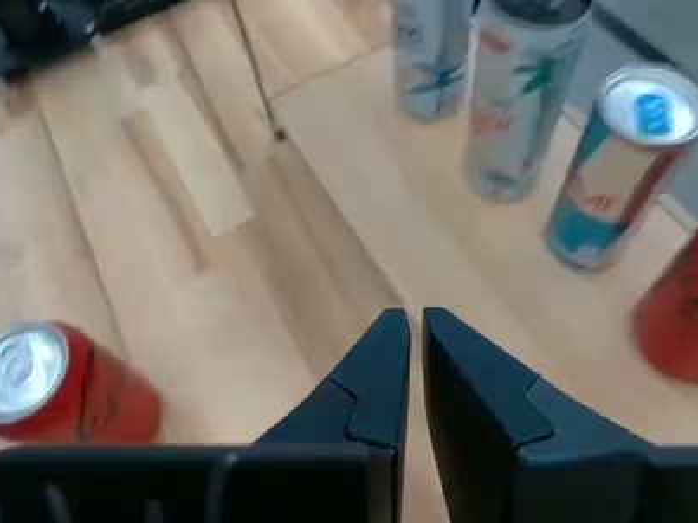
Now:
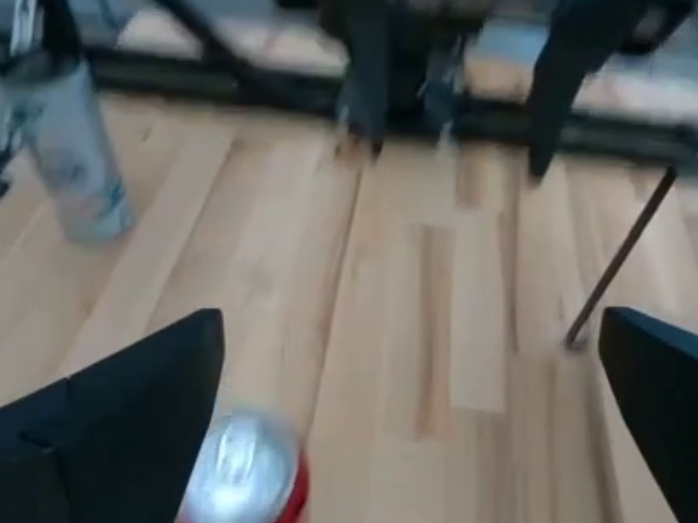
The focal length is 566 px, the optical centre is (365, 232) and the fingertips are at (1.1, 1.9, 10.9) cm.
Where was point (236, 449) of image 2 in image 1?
[14, 355]
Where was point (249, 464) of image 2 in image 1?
[31, 359]
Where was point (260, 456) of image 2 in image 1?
[36, 349]
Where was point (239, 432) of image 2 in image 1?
[11, 346]
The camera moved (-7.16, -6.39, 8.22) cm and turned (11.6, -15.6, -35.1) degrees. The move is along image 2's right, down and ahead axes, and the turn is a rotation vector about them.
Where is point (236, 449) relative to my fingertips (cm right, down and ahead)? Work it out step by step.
Same point in image 1: (14, 355)
Lens distortion: small
Corrected for the turn = (14, 355) rotated by (-11.6, 15.6, 35.1) degrees = (150, 286)
Shift in y = 286 - 449 = -163 px
Pixels from centre = 286 - 232 = 54 px
Depth = (focal length · move down - pixels from centre · move ahead) / shift = (566 · (-6.39) - 54 · 8.22) / (-163) = (-3616.74 - 443.88) / (-163) = -4060.62 / (-163) = 24.9 cm
Right of the camera = (x - centre x) · depth / focal length = (236 - 365) · 24.9 / 566 = -5.7 cm
Down from the camera = (y - centre y) · depth / focal length = (449 - 232) · 24.9 / 566 = 9.5 cm
Offset = (right, down, depth) - fingertips = (-5.7, 9.5, 24.9) - (1.1, 1.9, 10.9) = (-6.8, 7.6, 14.0) cm
Would closing now pinch that exact spot? no
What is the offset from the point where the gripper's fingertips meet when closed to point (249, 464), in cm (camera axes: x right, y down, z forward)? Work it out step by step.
Same point in image 1: (31, 359)
Lens distortion: small
Corrected for the turn = (31, 359) rotated by (-11.6, 15.6, 35.1) degrees = (158, 298)
Shift in y = 298 - 464 = -166 px
Pixels from centre = 298 - 232 = 66 px
Depth = (focal length · move down - pixels from centre · move ahead) / shift = (566 · (-6.39) - 66 · 8.22) / (-166) = (-3616.74 - 542.52) / (-166) = -4159.26 / (-166) = 25.1 cm
Right of the camera = (x - centre x) · depth / focal length = (249 - 365) · 25.1 / 566 = -5.1 cm
Down from the camera = (y - centre y) · depth / focal length = (464 - 232) · 25.1 / 566 = 10.3 cm
Offset = (right, down, depth) - fingertips = (-5.1, 10.3, 25.1) - (1.1, 1.9, 10.9) = (-6.2, 8.4, 14.2) cm
Would closing now pinch that exact spot? no
